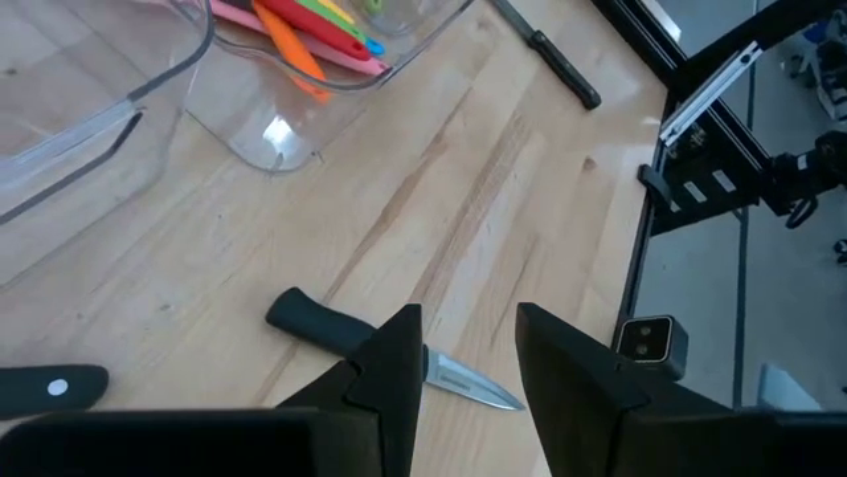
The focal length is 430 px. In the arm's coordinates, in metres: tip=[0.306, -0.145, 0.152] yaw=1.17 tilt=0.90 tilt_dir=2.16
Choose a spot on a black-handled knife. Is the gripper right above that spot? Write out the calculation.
Black-handled knife: pixel (301, 317)
Where the gripper would land: (284, 364)
Error right in the image ≈ 0.003 m
Error up in the image ≈ 0.024 m
Image right, in the arm's axes = (cos(yaw), sin(yaw)) = (cos(1.17), sin(1.17)) = (0.390, 0.921)
Image up, in the arm's axes = (-sin(yaw), cos(yaw)) = (-0.921, 0.390)
Move = error right × image right + error up × image up = 0.003 × (0.390, 0.921) + 0.024 × (-0.921, 0.390) = (-0.021, 0.012) m
Goal = tip + move = (0.306, -0.145) + (-0.021, 0.012) = (0.285, -0.133) m
Distance to move = √((-0.021)² + 0.012²) = 0.024 m
Lined up (within 0.02 m)? 0.024 ≥ 0.02, so no
